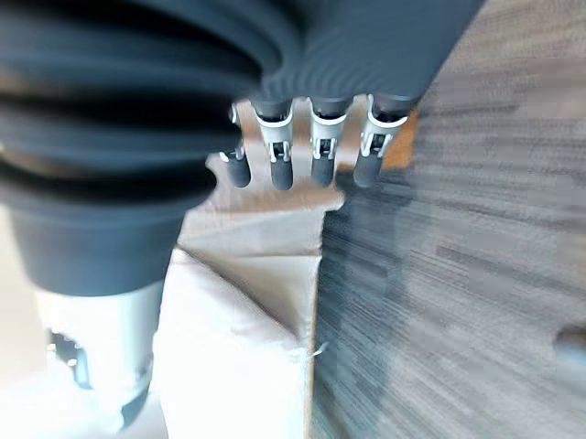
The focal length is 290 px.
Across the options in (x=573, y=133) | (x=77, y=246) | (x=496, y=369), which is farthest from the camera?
(x=496, y=369)

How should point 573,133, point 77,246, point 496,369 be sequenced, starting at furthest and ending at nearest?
point 496,369 → point 573,133 → point 77,246

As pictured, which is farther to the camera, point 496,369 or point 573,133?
point 496,369

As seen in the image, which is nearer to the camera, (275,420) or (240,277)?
(240,277)

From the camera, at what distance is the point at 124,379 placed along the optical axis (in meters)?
0.155

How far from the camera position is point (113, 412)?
177 millimetres

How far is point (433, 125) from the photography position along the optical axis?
729 millimetres

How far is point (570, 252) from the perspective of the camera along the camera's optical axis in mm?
539

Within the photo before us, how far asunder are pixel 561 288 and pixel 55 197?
78.2cm

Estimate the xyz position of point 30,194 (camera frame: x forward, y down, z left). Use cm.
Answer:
(8.0, -1.2, 7.0)

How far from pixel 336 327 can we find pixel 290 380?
550 millimetres

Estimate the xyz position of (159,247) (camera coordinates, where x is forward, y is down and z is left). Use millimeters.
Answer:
(108, 4, 46)

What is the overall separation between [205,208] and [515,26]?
0.702 metres

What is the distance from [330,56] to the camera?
7.2 centimetres

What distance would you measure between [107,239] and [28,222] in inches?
0.77

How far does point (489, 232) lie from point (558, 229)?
0.401 ft

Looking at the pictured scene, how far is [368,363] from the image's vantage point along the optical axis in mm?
1063

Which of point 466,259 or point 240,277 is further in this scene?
point 466,259

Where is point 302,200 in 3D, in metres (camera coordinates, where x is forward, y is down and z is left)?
(0.583, -0.071, -0.045)

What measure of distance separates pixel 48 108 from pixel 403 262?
0.912 metres

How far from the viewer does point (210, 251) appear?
53.7 centimetres

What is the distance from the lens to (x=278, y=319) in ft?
2.112

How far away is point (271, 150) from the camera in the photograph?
166 millimetres
